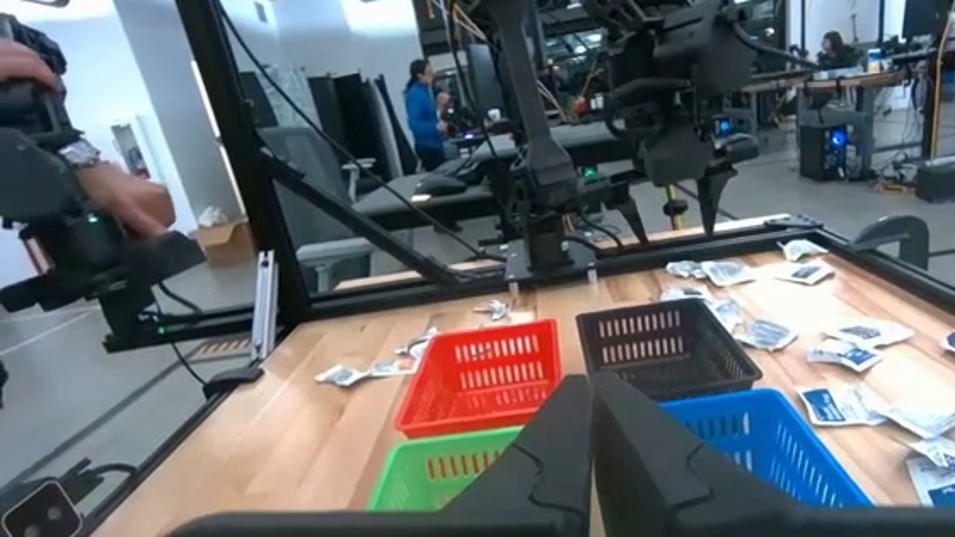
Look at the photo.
Prompt: hmm, the small white packet near x=949, y=488... left of my hand or right?
Response: right

Prompt: How far forward is the small white packet near x=949, y=488, measured from the fingertips along where the gripper points (metres)? Just the number.
Response: 0.158

Prompt: Should the arm shift up or down, in the image from its camera, to be aimed at the small white packet near x=949, y=488?
Response: down

